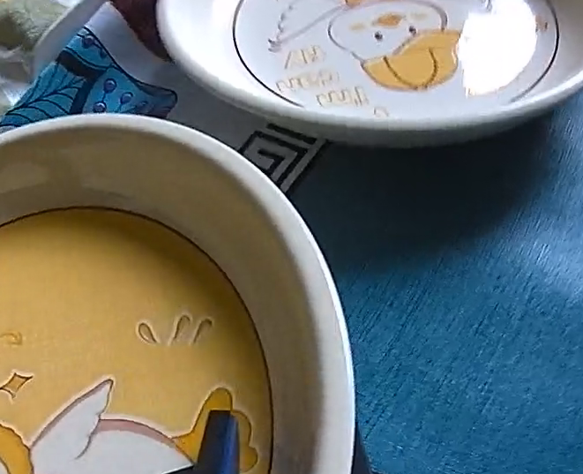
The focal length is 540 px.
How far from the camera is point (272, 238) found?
12.4cm

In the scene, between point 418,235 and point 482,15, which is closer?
point 418,235

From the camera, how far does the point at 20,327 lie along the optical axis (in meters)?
0.153

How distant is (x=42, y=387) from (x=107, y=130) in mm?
78

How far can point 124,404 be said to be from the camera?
133mm

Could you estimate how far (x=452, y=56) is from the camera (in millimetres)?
187

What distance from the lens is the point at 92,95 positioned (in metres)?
0.204

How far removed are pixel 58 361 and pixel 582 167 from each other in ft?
0.571

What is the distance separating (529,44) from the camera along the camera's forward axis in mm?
183

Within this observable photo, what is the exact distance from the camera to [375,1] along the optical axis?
21.2cm

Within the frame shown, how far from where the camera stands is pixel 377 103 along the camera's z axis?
18.1 cm

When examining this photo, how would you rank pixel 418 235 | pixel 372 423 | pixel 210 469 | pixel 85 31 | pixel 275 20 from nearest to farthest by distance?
pixel 210 469 < pixel 372 423 < pixel 418 235 < pixel 85 31 < pixel 275 20

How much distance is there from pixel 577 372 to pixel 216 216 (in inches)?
4.17

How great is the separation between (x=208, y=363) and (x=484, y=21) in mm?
164

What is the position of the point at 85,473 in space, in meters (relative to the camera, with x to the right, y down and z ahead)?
(-0.054, 0.061, 0.124)

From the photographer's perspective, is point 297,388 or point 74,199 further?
point 74,199

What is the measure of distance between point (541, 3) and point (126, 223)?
0.598ft

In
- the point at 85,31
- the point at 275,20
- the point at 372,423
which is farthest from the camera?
the point at 275,20

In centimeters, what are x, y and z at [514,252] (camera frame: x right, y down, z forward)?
(6.5, 0.4, 14.8)

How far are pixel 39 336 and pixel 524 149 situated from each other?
164mm

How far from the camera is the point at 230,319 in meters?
0.141

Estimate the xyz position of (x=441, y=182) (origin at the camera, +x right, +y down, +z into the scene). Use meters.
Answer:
(0.046, -0.017, 0.163)
